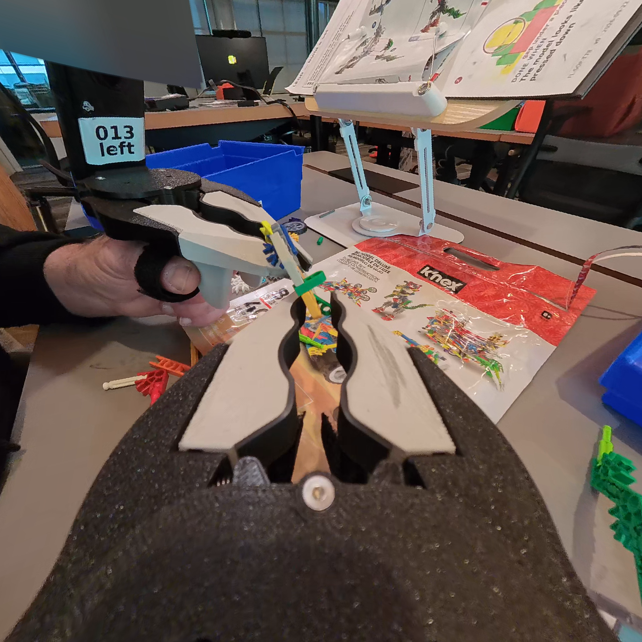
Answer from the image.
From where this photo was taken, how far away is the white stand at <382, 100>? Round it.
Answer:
The white stand at <382, 100> sits about 28 cm away.
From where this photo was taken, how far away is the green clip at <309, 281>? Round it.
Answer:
The green clip at <309, 281> sits about 12 cm away.
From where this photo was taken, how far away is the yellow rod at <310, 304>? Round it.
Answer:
The yellow rod at <310, 304> sits about 13 cm away.
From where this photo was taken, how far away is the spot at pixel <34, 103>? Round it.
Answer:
The spot at pixel <34, 103> sits about 380 cm away.
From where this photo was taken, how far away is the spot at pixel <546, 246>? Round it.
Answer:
The spot at pixel <546, 246> sits about 38 cm away.
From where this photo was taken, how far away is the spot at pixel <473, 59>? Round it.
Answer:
The spot at pixel <473, 59> sits about 24 cm away.
